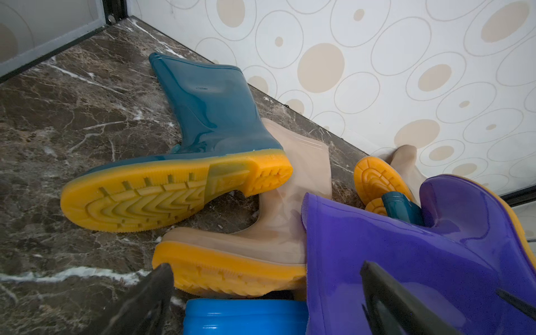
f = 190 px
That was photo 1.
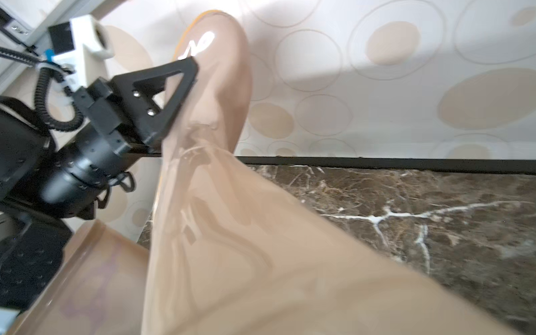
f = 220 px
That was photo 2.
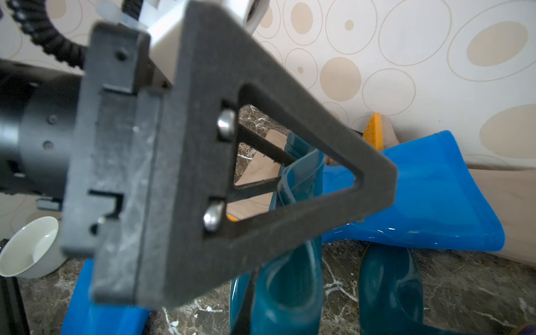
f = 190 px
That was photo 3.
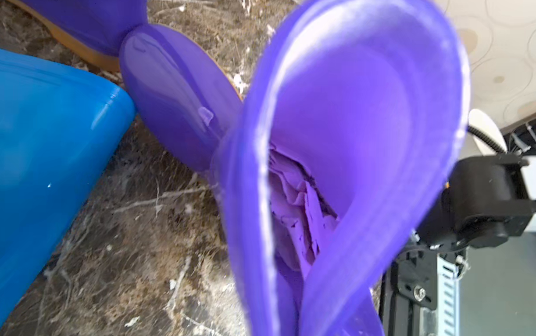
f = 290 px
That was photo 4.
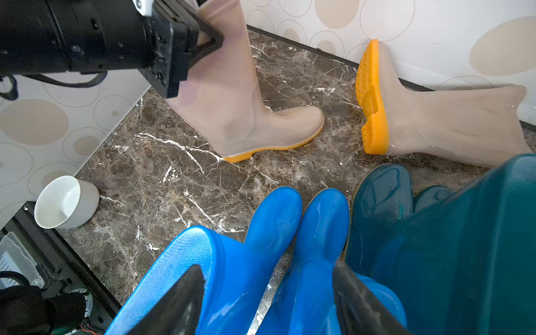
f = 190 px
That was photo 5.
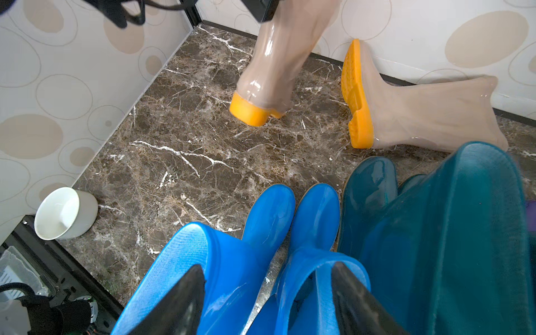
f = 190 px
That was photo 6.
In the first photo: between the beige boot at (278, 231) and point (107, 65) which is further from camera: Point (107, 65).
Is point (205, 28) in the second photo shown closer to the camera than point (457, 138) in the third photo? Yes.
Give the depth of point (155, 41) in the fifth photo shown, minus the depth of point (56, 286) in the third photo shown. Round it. -22 centimetres.
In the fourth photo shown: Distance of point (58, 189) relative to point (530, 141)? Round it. 77 centimetres.
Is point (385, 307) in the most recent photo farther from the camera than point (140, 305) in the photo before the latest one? Yes.
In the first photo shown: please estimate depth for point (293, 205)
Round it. 27 centimetres.
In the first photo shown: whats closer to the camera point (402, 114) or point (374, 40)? Point (374, 40).
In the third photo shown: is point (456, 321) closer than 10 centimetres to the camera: No.
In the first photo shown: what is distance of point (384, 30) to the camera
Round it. 37 centimetres.
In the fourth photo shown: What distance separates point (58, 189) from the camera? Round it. 22 centimetres.
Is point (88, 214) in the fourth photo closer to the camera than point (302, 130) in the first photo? Yes.
